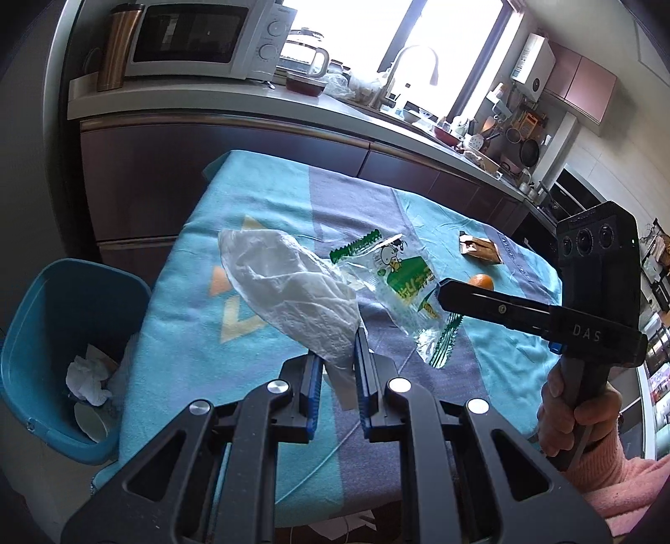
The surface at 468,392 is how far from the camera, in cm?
Close to 20.0 centimetres.

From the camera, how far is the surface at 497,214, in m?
About 1.308 metres from the camera.

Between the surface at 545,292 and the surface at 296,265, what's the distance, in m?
It's about 0.630 metres.

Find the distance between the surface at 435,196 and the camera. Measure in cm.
Looks like 91.4 centimetres.

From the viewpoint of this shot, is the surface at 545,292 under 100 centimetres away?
yes

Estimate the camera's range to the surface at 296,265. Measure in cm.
That's 11.2 centimetres.

